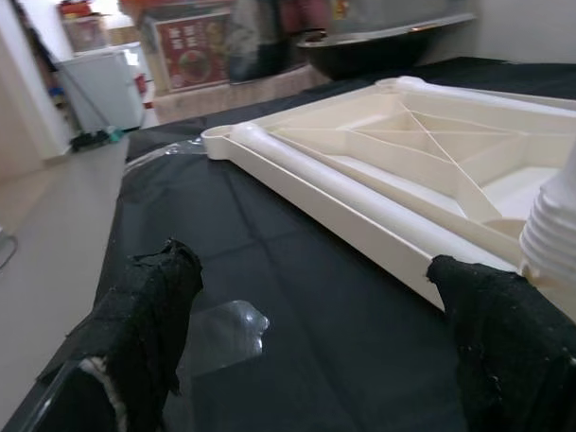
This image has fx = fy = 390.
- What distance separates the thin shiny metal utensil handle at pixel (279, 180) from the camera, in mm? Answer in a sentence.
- This photo doesn't show any thin shiny metal utensil handle.
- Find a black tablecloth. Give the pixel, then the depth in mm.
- (300, 301), 249 mm
